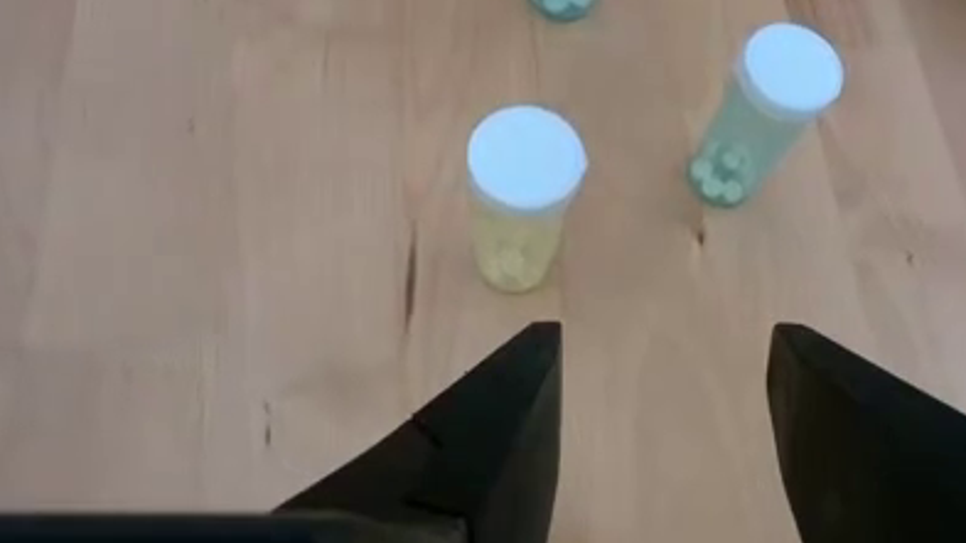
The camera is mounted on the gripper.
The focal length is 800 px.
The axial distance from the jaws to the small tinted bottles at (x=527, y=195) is 3 in.
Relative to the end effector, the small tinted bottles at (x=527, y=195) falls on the left.
